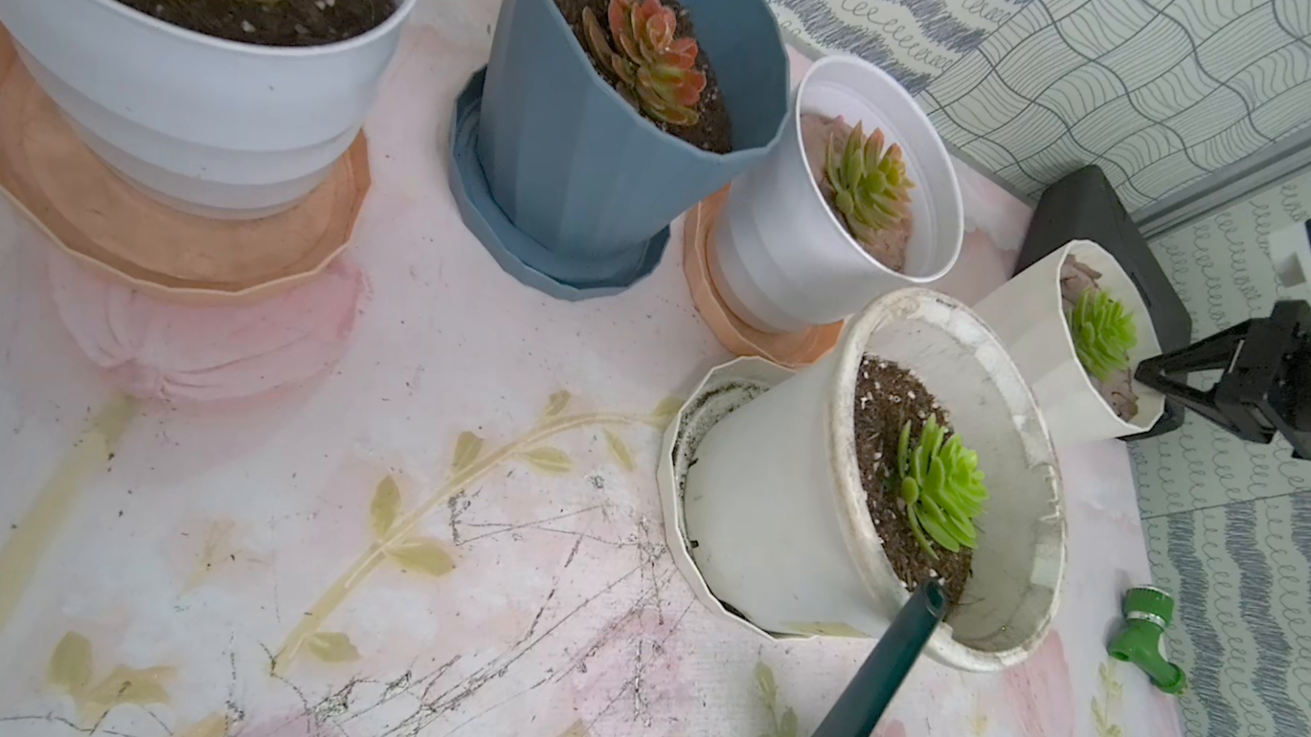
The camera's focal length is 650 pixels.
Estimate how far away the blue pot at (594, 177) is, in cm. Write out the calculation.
True size ≈ 14.2 cm
Opposite edges: (491, 52), (788, 112)
Size in pixels = √((788 - 491)² + (112 - 52)²) = 303 px
Distance = focal length · true size / size in pixels = 650 · 14.2 / 303 = 30.5 cm
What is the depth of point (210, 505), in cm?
25.6
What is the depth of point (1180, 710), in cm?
72.2
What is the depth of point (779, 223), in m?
0.348
